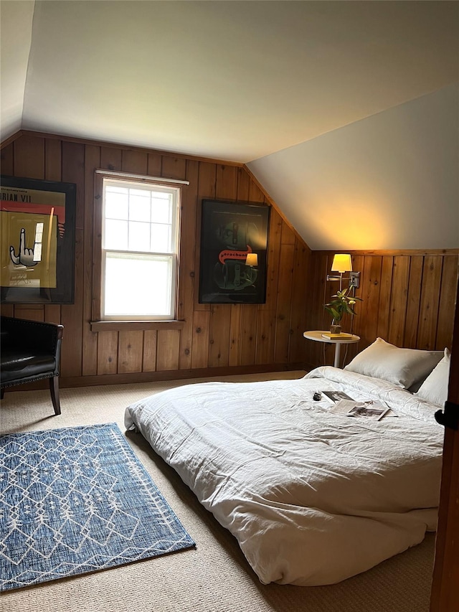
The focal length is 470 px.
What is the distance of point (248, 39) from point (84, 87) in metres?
1.33

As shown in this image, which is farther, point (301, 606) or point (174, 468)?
point (174, 468)

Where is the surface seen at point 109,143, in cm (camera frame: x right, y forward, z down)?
(-116, 455, -156)

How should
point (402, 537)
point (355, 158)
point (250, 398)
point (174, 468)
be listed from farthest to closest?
1. point (355, 158)
2. point (250, 398)
3. point (174, 468)
4. point (402, 537)

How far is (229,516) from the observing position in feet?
7.05

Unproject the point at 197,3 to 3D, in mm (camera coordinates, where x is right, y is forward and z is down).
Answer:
(-138, 2045, -1305)

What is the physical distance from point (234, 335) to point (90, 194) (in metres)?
2.17

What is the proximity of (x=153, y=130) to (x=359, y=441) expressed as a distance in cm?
302

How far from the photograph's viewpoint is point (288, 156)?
4562 millimetres

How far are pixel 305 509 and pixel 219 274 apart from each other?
3.40 meters

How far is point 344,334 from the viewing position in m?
4.88

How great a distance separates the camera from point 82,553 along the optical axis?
2.09m

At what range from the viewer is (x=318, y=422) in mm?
2807

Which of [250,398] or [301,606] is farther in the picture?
[250,398]

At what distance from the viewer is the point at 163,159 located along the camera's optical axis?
4848mm

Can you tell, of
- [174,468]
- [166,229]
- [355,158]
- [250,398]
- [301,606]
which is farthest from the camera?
[166,229]

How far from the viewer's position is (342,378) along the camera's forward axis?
383cm

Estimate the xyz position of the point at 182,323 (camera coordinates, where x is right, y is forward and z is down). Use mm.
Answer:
(-504, 5082, 193)

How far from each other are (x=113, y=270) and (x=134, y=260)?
0.77 feet

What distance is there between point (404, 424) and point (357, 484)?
2.64 ft

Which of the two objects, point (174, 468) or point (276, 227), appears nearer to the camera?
point (174, 468)

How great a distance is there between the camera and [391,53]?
2410 millimetres

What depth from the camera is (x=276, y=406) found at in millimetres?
3109
